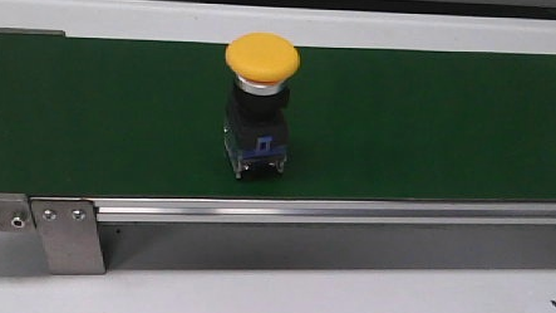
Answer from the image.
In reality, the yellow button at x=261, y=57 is 3.8 centimeters wide.
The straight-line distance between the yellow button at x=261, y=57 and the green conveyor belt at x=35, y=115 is 15.2 centimeters.
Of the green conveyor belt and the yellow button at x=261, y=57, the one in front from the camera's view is the yellow button.
